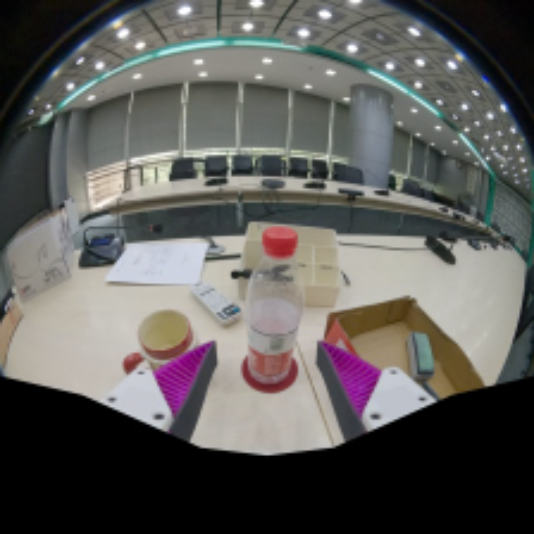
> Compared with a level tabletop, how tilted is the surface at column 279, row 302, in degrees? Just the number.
75
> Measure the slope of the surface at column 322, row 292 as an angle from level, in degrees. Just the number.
88
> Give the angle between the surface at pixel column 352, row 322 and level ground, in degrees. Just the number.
82
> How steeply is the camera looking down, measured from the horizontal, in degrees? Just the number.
31
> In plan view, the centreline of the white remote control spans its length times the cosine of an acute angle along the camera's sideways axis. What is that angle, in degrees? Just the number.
46
